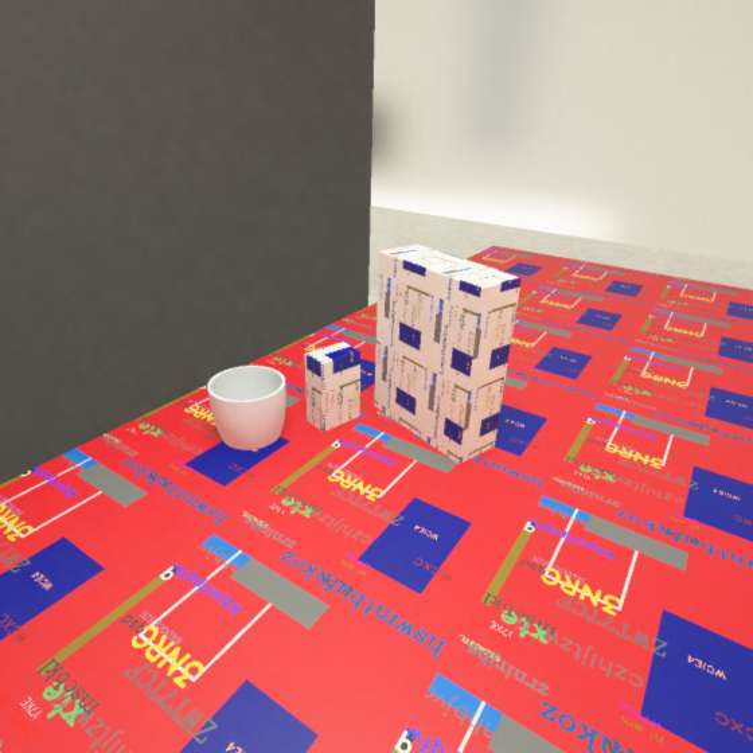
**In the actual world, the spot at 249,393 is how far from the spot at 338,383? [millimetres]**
80 millimeters

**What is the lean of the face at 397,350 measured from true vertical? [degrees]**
0 degrees

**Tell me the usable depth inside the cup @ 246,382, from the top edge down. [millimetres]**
39 millimeters

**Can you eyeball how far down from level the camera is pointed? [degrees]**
28 degrees

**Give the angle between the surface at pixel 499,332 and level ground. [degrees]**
90 degrees

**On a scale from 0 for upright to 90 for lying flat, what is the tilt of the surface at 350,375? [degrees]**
0 degrees

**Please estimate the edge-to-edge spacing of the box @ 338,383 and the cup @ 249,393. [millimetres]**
18 millimeters

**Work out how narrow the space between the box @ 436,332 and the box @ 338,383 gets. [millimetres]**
22 millimeters

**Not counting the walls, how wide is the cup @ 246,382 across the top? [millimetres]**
55 millimeters

